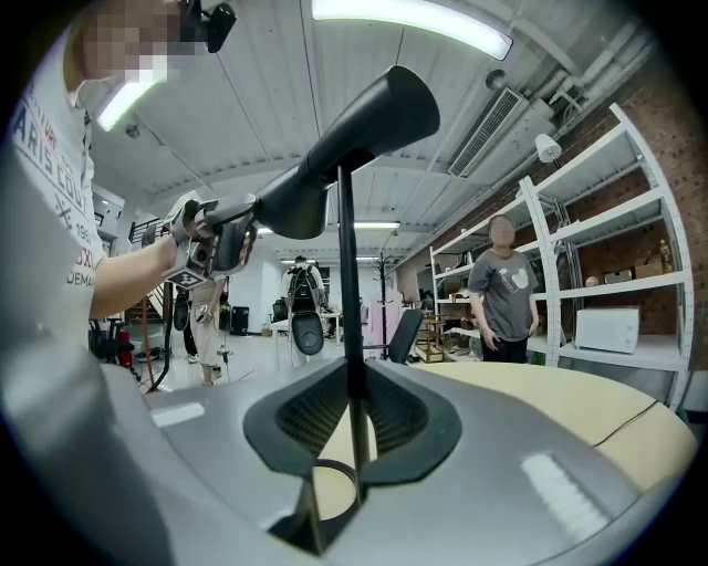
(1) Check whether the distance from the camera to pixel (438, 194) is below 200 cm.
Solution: No
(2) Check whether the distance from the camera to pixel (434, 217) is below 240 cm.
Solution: No
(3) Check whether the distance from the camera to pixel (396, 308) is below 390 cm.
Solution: Yes
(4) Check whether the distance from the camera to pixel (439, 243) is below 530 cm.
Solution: Yes
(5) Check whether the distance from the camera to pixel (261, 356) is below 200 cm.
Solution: No
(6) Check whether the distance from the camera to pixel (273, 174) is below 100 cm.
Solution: No
